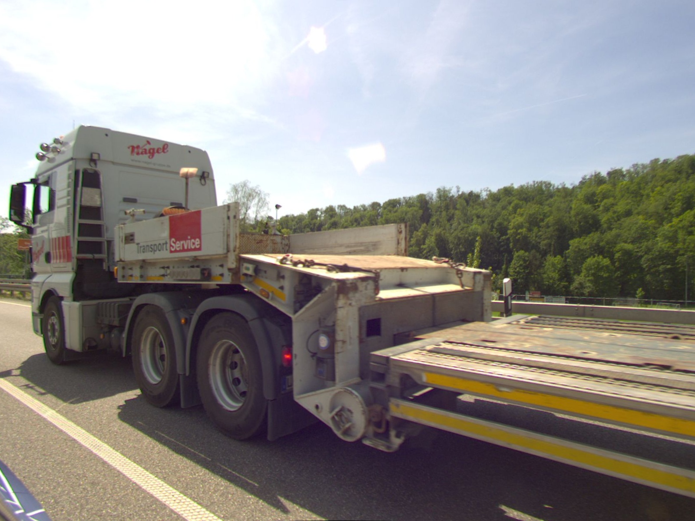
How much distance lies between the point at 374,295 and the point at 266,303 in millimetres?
3226

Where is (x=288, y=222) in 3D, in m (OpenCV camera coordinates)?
(-0.42, -0.26, 3.10)

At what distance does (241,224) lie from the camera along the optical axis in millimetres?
3444

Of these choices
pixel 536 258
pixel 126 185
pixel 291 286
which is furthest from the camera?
pixel 126 185

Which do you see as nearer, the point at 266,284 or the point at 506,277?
the point at 506,277

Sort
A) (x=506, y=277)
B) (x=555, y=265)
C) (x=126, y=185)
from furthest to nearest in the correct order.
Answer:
(x=126, y=185) → (x=555, y=265) → (x=506, y=277)

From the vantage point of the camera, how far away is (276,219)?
316cm

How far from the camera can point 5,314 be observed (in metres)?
13.9

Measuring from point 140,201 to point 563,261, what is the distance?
484 centimetres

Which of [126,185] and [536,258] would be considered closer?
[536,258]

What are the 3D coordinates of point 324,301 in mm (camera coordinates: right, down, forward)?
(-217, 369, 4049)

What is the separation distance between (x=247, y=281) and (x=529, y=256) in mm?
2707

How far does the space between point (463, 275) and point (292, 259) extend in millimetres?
1399

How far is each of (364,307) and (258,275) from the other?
132cm

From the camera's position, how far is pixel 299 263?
10.5 ft

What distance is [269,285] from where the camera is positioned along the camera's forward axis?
3254mm

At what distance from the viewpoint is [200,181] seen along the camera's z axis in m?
6.24

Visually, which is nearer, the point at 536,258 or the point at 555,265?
the point at 555,265

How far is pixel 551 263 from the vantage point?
12.7 ft

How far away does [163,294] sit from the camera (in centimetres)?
572

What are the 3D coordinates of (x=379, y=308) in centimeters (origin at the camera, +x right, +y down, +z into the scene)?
(33, 48, 443)

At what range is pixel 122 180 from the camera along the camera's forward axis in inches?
206

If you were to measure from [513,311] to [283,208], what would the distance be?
67.0 inches
